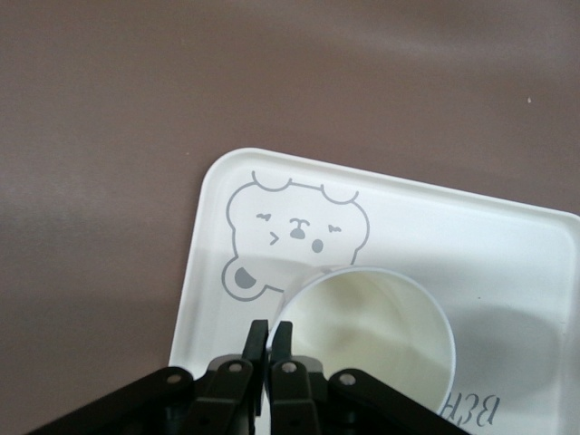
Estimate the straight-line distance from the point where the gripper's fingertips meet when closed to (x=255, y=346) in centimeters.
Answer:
2.8

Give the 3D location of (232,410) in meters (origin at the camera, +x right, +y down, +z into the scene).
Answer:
(-0.016, 0.051, 0.094)

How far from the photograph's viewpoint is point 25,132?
0.755ft

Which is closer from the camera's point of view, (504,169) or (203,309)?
(203,309)

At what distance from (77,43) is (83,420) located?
0.800 feet

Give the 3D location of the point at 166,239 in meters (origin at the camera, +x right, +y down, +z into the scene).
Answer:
(-0.086, 0.012, 0.239)

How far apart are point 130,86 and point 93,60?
0.099 feet

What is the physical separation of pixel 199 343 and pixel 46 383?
99 millimetres

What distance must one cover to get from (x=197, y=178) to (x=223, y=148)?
0.092 ft

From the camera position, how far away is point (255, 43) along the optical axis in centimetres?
25.5

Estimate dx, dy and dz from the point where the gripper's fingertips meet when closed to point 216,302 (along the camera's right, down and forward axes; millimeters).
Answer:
(-42, -7, 74)

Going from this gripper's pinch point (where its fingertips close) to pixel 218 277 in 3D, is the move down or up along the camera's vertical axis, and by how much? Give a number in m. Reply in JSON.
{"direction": "up", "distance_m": 0.024}

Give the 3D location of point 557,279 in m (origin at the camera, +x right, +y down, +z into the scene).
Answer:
(0.211, 0.046, 0.278)

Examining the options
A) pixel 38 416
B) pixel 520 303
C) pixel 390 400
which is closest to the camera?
pixel 390 400

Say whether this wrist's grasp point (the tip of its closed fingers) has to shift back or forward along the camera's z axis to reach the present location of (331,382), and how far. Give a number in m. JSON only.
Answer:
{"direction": "back", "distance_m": 0.049}

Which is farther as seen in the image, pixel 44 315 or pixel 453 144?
pixel 453 144

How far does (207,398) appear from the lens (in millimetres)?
100

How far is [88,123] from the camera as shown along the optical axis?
0.24m

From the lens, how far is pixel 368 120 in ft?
0.87

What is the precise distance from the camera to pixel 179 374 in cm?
11.6

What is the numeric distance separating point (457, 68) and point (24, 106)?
316 mm

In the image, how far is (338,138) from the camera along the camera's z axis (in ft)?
0.85

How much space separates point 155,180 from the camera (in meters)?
0.24

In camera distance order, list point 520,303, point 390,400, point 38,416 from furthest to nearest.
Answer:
point 520,303 > point 38,416 > point 390,400

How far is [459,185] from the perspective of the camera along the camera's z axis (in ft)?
0.89

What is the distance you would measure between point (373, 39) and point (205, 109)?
140 millimetres

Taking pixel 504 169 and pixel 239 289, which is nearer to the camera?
pixel 239 289
